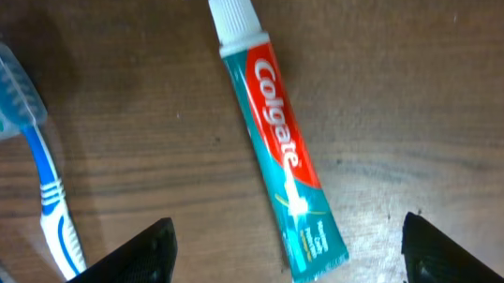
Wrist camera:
Operator: Looking down the gripper's axis, how far ahead of the tips is the red-and-green toothpaste tube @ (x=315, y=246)? [inches] Tell me briefly.
Robot: Something like 1.5 inches.
Operator: Need to align with the red-and-green toothpaste tube: what's my horizontal and vertical correction? [inches] Answer in a sentence.
Robot: I'd say 0.7 inches to the right and 1.8 inches down.
Operator: Compute the left/right, up/down and forward/back components of the move to the blue-and-white toothbrush, in the hand frame. [inches] Answer in a sentence.
Robot: Move the gripper 4.2 inches to the left, 1.0 inches up and 1.5 inches forward.
